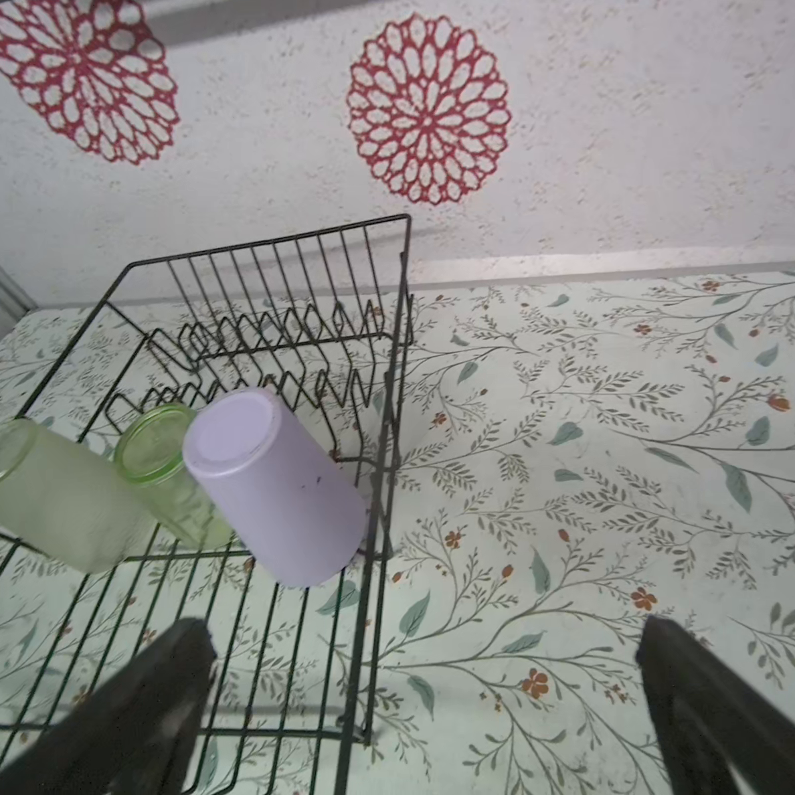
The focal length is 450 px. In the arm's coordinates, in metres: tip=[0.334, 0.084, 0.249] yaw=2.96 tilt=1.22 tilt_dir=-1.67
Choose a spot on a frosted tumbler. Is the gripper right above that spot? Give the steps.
Frosted tumbler: at (28, 476)
Going straight down, the gripper lands at: (511, 764)
Gap right in the picture ≈ -0.302 m
Gap up in the picture ≈ 0.143 m
Picture right, in the arm's axes = (cos(yaw), sin(yaw)) = (cos(2.96), sin(2.96)) = (-0.984, 0.181)
Picture up, in the arm's axes = (-sin(yaw), cos(yaw)) = (-0.181, -0.984)
Move = gap right * picture right + gap up * picture up = -0.302 * (-0.984, 0.181) + 0.143 * (-0.181, -0.984) = (0.271, -0.195) m
New position = tip + move = (0.334, 0.084) + (0.271, -0.195) = (0.605, -0.111) m
Distance to move = sqrt(0.271^2 + (-0.195)^2) = 0.334 m
Lined up (within 0.02 m)? 0.334 >= 0.02, so no
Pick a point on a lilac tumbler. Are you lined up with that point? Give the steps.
Lilac tumbler: at (292, 504)
Going straight down, the gripper lands at: (511, 764)
Gap right in the picture ≈ -0.110 m
Gap up in the picture ≈ 0.111 m
Picture right, in the arm's axes = (cos(yaw), sin(yaw)) = (cos(2.96), sin(2.96)) = (-0.984, 0.181)
Picture up, in the arm's axes = (-sin(yaw), cos(yaw)) = (-0.181, -0.984)
Move = gap right * picture right + gap up * picture up = -0.110 * (-0.984, 0.181) + 0.111 * (-0.181, -0.984) = (0.088, -0.129) m
New position = tip + move = (0.334, 0.084) + (0.088, -0.129) = (0.422, -0.045) m
Distance to move = sqrt(0.088^2 + (-0.129)^2) = 0.156 m
Lined up (within 0.02 m)? 0.156 >= 0.02, so no
